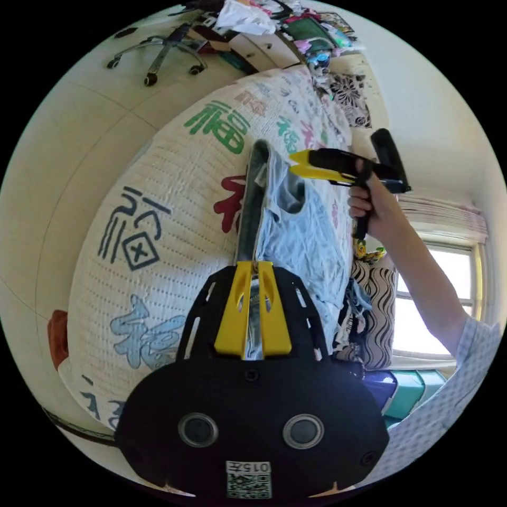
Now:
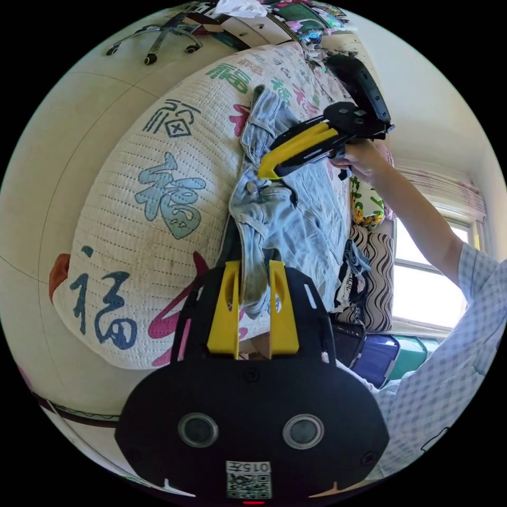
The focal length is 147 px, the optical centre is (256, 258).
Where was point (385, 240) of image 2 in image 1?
[387, 274]
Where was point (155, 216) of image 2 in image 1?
[140, 364]
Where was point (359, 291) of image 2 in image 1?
[359, 331]
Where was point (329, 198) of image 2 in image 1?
[333, 252]
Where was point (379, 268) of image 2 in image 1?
[380, 305]
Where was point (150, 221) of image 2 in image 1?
[137, 368]
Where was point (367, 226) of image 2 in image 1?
[369, 260]
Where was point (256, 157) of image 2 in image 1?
hidden
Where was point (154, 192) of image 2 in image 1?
[132, 343]
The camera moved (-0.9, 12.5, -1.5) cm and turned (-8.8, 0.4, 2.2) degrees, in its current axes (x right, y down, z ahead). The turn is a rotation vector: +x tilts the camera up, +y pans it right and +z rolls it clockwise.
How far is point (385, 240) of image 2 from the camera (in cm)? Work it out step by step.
Same point in image 1: (387, 274)
Lens distortion: too large to triangulate
Estimated depth: about 109.4 cm
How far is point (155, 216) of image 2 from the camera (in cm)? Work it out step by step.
Same point in image 1: (140, 364)
Lens distortion: too large to triangulate
Estimated depth: about 11.6 cm
